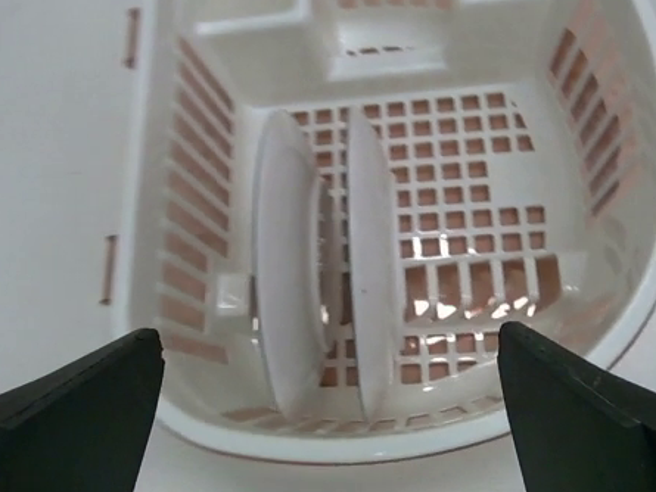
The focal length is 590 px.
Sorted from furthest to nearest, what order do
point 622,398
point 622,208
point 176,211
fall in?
point 176,211, point 622,208, point 622,398

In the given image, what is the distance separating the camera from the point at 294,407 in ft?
1.061

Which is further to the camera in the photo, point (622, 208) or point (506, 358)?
point (622, 208)

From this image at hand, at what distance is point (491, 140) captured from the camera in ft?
1.626

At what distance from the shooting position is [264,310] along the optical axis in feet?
0.944

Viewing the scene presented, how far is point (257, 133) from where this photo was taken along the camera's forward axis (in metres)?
0.536

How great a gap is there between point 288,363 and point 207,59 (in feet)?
0.910

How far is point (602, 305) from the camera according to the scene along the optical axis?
13.34 inches

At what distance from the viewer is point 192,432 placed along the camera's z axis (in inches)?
12.08

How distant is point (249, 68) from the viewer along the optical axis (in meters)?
0.494

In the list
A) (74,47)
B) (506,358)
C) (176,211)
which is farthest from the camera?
(74,47)

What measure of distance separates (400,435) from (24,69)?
0.563 metres

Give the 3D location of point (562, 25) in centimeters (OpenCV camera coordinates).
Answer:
(17.4, -16.3, 42.7)

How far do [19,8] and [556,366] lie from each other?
72.3 centimetres

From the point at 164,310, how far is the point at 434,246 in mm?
220

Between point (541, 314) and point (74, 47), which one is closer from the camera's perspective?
point (541, 314)

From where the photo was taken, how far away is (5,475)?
0.082 meters

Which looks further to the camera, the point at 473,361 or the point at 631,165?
the point at 473,361

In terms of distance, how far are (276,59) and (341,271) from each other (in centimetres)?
18.3

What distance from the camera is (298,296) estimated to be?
1.021ft

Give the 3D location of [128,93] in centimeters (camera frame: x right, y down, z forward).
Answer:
(-19.8, -15.2, 59.1)

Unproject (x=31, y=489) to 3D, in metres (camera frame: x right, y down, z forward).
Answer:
(-0.045, 0.037, 0.088)

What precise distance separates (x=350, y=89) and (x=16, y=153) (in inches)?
13.38
